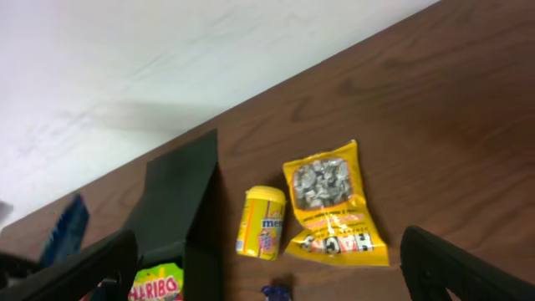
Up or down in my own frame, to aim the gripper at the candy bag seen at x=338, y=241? Down.
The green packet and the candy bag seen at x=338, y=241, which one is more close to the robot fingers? The candy bag.
